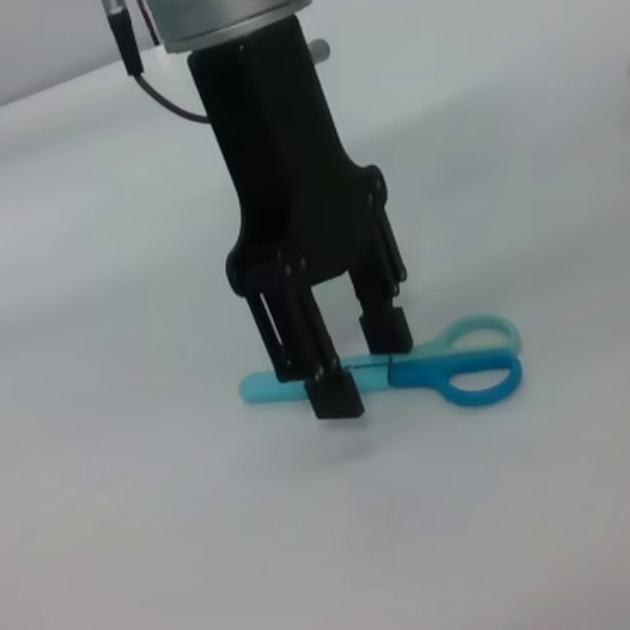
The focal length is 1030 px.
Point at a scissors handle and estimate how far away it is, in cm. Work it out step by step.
Position in the image: (432, 373)
Endpoints: (409, 387), (521, 373)
Span in pixels = √((521 - 409)² + (387 - 373)²) = 113 px
Physical span ≈ 4.6 cm
Depth = focal length · physical span / span in pixels = 1030 · 4.6 / 113 = 41.9 cm
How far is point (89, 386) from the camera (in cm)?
49.1
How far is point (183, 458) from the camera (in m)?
0.432
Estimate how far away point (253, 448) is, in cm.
42.5
